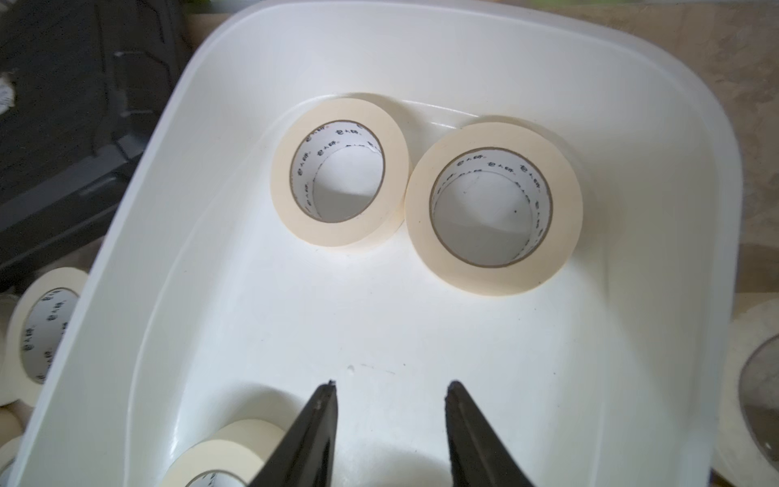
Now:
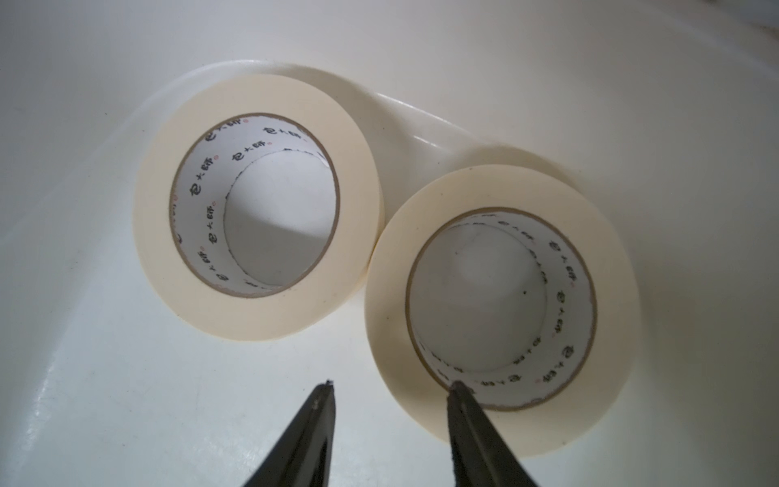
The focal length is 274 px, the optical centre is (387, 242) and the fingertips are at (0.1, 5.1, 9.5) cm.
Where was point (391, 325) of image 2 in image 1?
[422, 226]
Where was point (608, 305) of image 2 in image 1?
[560, 196]
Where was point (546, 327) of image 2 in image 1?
[532, 230]
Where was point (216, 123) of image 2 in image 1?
[311, 130]
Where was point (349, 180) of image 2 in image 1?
[389, 149]
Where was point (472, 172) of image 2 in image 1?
[462, 130]
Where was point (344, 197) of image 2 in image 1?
[387, 157]
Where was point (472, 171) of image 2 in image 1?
[463, 129]
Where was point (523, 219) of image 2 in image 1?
[499, 154]
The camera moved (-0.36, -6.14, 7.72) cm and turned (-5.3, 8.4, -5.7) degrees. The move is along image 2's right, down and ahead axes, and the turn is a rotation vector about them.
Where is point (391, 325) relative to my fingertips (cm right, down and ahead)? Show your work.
In image 1: (422, 226)
Lens distortion: small
With the camera's turn undone = (422, 226) rotated by (5.3, -8.4, 5.7) degrees = (384, 202)
Parallax in y = 202 - 325 = -123 px
Pixels from centre = 202 - 242 = -40 px
Depth = (focal length * move down - pixels from centre * move ahead) / parallax = (274 * (-6.14) - (-40) * 7.72) / (-123) = (-1682.36 - (-308.8)) / (-123) = -1373.56 / (-123) = 11.2 cm
Right of the camera ≈ 0.2 cm
Down from the camera ≈ 3.1 cm
Offset = (right, down, depth) - fingertips = (0.2, 3.1, 11.2) - (0.1, 5.1, 9.5) = (0.1, -2.0, 1.7) cm
Would closing now pinch that exact spot? no
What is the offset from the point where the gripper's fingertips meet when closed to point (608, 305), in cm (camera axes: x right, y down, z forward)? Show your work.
In image 1: (560, 196)
Lens distortion: small
With the camera's turn undone = (560, 196) rotated by (5.3, -8.4, 5.7) degrees = (515, 189)
Parallax in y = 189 - 305 = -116 px
Pixels from centre = 189 - 242 = -53 px
Depth = (focal length * move down - pixels from centre * move ahead) / parallax = (274 * (-6.14) - (-53) * 7.72) / (-116) = (-1682.36 - (-409.16)) / (-116) = -1273.2 / (-116) = 11.0 cm
Right of the camera = (x - centre x) * depth / focal length = (608 - 387) * 11.0 / 274 = 8.9 cm
Down from the camera = (y - centre y) * depth / focal length = (305 - 242) * 11.0 / 274 = 2.5 cm
Offset = (right, down, depth) - fingertips = (8.9, 2.5, 11.0) - (0.1, 5.1, 9.5) = (8.8, -2.6, 1.5) cm
Would closing now pinch that exact spot? no
